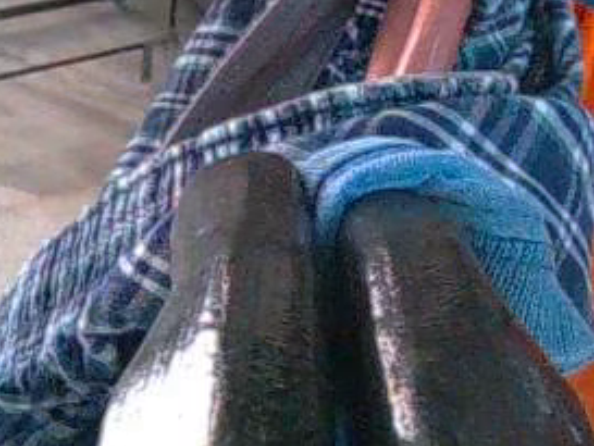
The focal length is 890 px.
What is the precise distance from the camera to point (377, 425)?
62 millimetres

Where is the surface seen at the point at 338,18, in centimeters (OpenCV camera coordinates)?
(0.8, -4.0, 16.9)

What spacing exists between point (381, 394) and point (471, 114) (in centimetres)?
7.7

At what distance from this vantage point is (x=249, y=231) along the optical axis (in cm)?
7.6

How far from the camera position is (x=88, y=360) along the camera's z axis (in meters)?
0.141

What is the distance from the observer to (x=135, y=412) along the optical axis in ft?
0.208

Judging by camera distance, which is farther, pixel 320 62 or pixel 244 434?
pixel 320 62

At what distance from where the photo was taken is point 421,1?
0.473ft

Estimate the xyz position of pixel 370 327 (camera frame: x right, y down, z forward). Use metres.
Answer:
(0.005, 0.008, 0.068)

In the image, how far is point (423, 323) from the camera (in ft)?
0.216

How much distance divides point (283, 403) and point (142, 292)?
0.233ft

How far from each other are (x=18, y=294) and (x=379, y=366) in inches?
4.84

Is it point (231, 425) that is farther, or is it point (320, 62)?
point (320, 62)

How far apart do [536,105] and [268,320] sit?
8.7 cm

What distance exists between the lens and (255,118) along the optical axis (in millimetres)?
126

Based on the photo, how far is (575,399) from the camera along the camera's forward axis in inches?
2.54

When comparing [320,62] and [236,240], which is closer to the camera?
[236,240]

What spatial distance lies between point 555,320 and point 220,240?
0.142ft

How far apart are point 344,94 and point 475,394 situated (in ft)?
0.230

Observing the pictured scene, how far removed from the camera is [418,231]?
76mm

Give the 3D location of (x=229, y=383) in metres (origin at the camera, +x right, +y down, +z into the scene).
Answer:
(-0.005, 0.011, 0.061)
